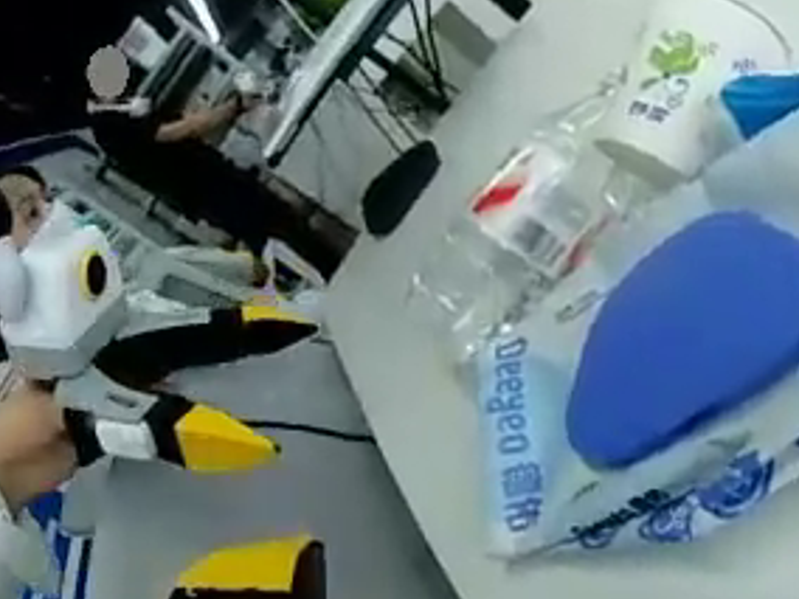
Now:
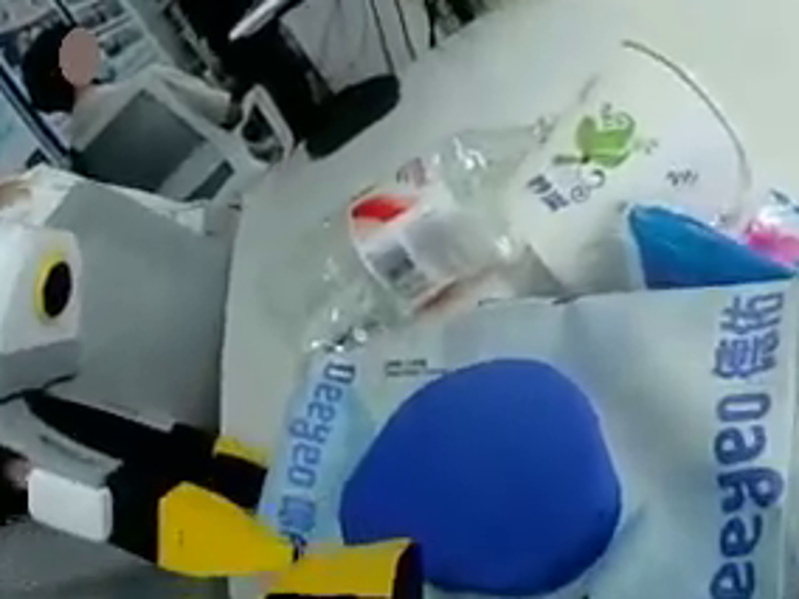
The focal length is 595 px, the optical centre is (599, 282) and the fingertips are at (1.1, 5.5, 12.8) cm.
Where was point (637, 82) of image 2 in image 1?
[680, 10]
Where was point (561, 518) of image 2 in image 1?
[791, 294]
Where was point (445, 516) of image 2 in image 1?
[681, 370]
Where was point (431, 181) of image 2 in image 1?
[536, 153]
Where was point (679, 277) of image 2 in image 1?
[776, 115]
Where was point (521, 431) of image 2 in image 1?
[715, 268]
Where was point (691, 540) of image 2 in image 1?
out of view
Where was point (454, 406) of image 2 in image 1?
[641, 294]
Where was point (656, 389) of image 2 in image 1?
out of view
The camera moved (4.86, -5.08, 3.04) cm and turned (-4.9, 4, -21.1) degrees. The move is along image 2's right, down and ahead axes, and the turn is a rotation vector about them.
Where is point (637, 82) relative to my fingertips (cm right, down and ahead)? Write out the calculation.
In image 1: (680, 10)
Lens distortion: too large to triangulate
Estimated depth ≈ 19.9 cm
Right of the camera ≈ 1.3 cm
Down from the camera ≈ -6.9 cm
Offset = (right, down, depth) − fingertips = (1.3, -6.9, 19.9) − (1.1, 5.5, 12.8) = (0.2, -12.4, 7.1) cm
Would the fingertips close on that exact spot? no
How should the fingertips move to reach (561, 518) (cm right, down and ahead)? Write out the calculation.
In image 1: (791, 294)
Lens distortion: small
With the camera's turn undone = (791, 294) rotated by (4.9, -4, 21.1) degrees = (739, 304)
Shift in y = 304 − 518 = -214 px
Pixels from centre = 304 − 282 = 22 px
Depth = (focal length × move down − pixels from centre × move ahead) / shift = (595 × (-5.08) − 22 × 3.04) / (-214) = (-3022.6 − 66.88) / (-214) = -3089.48 / (-214) = 14.4 cm
Right of the camera ≈ -1.0 cm
Down from the camera ≈ 6.1 cm
Offset = (right, down, depth) − fingertips = (-1.0, 6.1, 14.4) − (1.1, 5.5, 12.8) = (-2.1, 0.6, 1.6) cm
Would the fingertips close on that exact spot? no
